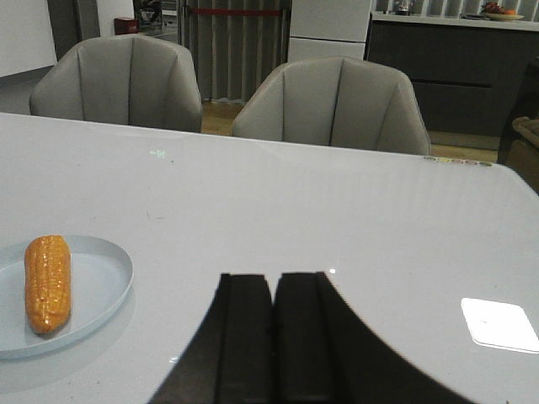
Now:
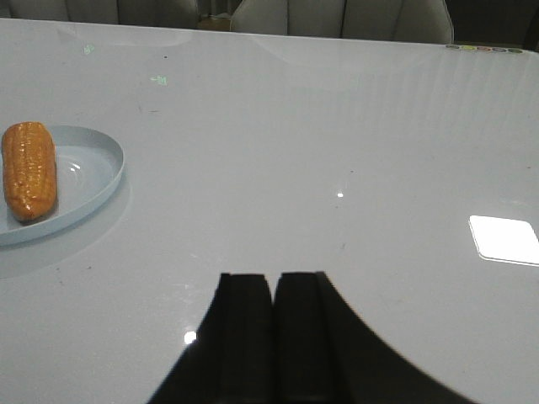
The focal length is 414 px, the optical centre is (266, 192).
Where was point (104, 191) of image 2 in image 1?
[115, 304]
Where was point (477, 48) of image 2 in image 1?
[451, 160]
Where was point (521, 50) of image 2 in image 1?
[491, 164]
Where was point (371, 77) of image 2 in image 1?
[357, 188]
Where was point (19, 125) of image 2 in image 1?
[42, 239]
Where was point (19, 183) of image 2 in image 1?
[41, 299]
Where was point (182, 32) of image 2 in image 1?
[187, 136]
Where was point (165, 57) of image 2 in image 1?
[172, 162]
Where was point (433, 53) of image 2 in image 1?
[412, 164]
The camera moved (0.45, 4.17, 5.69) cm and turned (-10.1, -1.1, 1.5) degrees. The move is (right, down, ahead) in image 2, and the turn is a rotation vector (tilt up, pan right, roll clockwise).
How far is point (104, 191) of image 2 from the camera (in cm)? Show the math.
Same point in image 1: (115, 304)
Lens distortion: small
Corrected for the turn = (115, 304) rotated by (10.1, 1.1, -1.5) degrees = (130, 232)
Shift in y = 232 - 191 = 41 px
Pixels from centre = 232 - 192 = 40 px
Depth = (focal length * move down - pixels from centre * move ahead) / shift = (414 * 4.17 - 40 * 5.69) / 41 = (1726.38 - 227.6) / 41 = 1498.78 / 41 = 36.6 cm
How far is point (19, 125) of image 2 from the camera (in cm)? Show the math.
Same point in image 1: (42, 239)
Lens distortion: small
Corrected for the turn = (42, 239) rotated by (10.1, 1.1, -1.5) degrees = (54, 171)
Shift in y = 171 - 125 = 46 px
Pixels from centre = 171 - 192 = -21 px
Depth = (focal length * move down - pixels from centre * move ahead) / shift = (414 * 4.17 - (-21) * 5.69) / 46 = (1726.38 - (-119.49)) / 46 = 1845.87 / 46 = 40.1 cm
